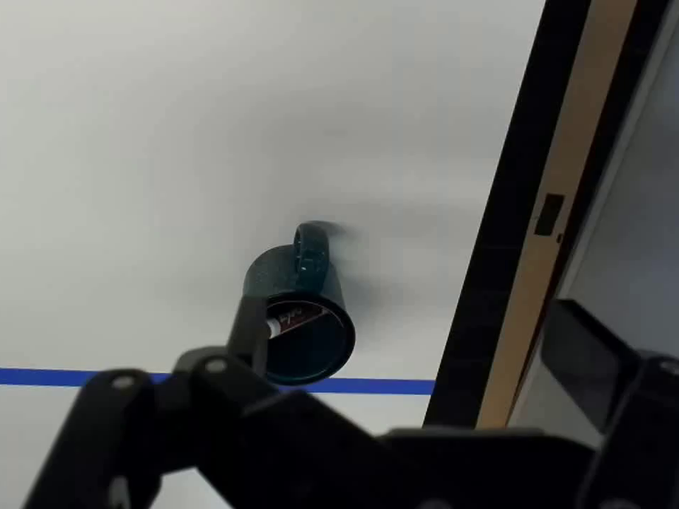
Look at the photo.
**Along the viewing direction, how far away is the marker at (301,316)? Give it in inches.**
18.3

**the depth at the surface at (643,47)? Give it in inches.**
45.2

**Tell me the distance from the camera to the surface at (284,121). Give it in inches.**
17.3

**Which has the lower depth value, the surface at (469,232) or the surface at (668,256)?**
surface at (469,232)

